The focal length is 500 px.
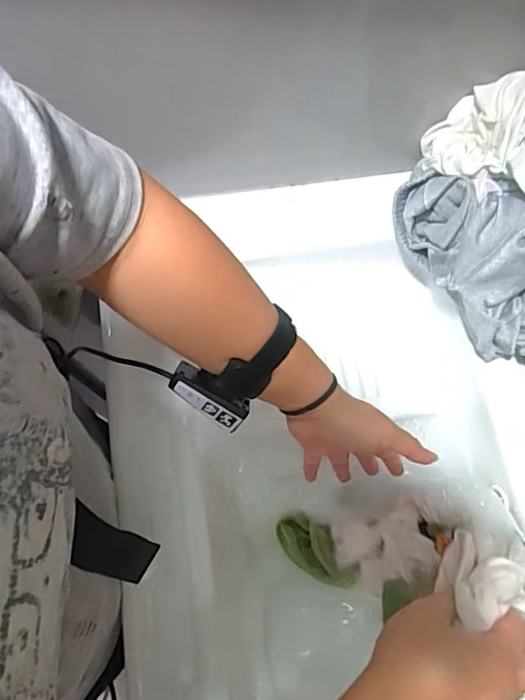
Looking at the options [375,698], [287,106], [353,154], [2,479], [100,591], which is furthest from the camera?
[353,154]

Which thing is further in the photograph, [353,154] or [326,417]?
[353,154]

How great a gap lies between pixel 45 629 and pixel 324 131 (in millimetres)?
471

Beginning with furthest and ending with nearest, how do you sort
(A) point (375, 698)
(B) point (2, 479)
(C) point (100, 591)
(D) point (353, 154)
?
(D) point (353, 154)
(C) point (100, 591)
(A) point (375, 698)
(B) point (2, 479)

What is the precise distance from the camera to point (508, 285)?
0.42m

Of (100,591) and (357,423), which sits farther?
(357,423)

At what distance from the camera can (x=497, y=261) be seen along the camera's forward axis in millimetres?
418

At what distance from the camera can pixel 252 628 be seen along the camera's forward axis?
1.658 ft

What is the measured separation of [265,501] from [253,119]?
1.264ft

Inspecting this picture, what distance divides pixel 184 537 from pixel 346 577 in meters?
0.17

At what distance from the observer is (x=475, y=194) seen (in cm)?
43.5

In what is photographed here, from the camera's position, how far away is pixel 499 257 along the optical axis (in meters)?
0.42

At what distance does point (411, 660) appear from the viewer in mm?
296

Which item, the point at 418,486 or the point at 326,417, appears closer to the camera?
the point at 326,417

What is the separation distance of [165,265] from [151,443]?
20.5 cm

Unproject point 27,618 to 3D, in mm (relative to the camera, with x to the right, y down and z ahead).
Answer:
(-98, 113, 214)

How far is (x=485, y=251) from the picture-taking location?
41.7 cm

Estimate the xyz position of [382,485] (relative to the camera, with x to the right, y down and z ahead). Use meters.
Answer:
(0.127, 0.142, 0.523)

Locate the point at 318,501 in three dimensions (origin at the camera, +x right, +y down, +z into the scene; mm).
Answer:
(62, 165, 545)

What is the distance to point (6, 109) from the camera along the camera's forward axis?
235 mm

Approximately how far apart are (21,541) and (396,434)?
0.28 meters

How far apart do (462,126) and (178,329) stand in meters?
0.33

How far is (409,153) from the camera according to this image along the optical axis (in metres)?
0.52
